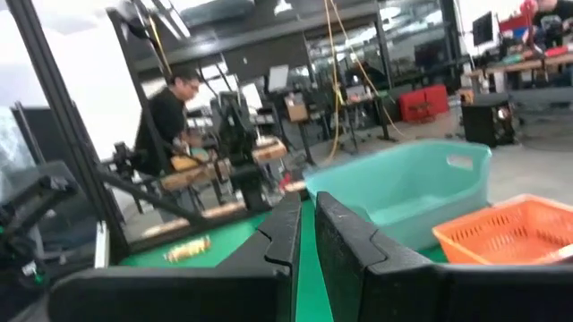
Do you think the spot at pixel (406, 131) or the spot at pixel (87, 101) is closer to the camera?
The spot at pixel (87, 101).

How much distance separates the camera from the spot at pixel (252, 39)? (in m)
About 4.10 m.

Which is at a greater distance from the camera, the spot at pixel (507, 190) or the spot at pixel (520, 139)?
The spot at pixel (520, 139).

How far is the spot at pixel (406, 131) from the spot at pixel (87, 101)? (in m)
About 4.55 m.

camera to the spot at pixel (407, 21) distance pls
(in m)
About 4.74 m.

Estimate depth: the spot at pixel (35, 114). (in m)
About 2.71 m.

What's the as-the-crow-flies distance from the spot at pixel (507, 190) to the spot at pixel (520, 139)? (in m)
About 1.28 m.

